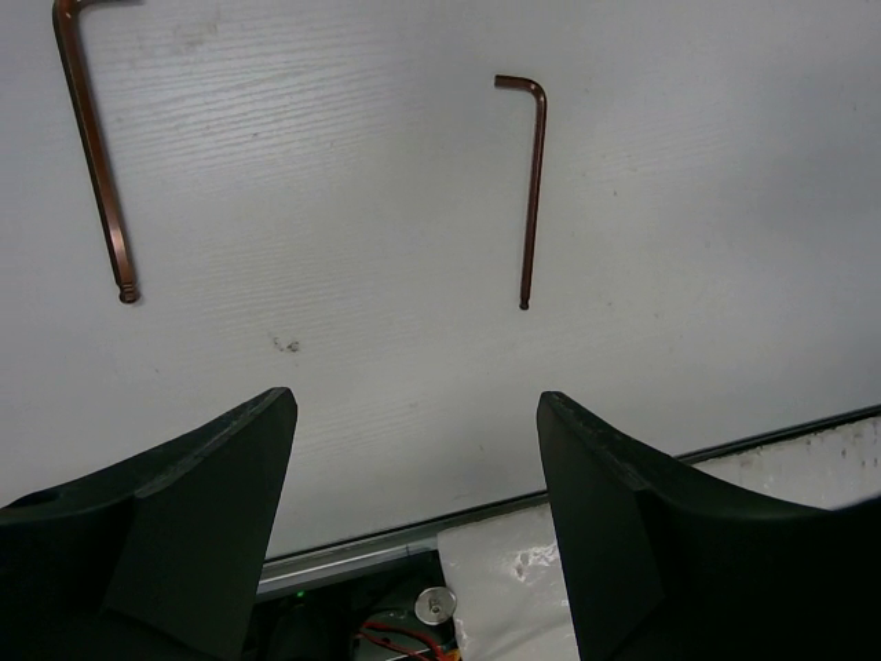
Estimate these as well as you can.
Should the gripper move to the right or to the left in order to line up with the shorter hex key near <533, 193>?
Right.
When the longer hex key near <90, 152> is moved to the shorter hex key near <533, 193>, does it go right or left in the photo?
Right.
